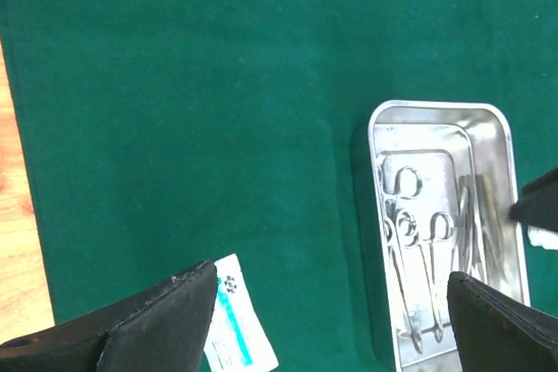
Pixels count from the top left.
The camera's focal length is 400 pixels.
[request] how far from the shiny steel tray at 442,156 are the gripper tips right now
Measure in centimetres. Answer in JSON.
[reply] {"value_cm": 28.5}
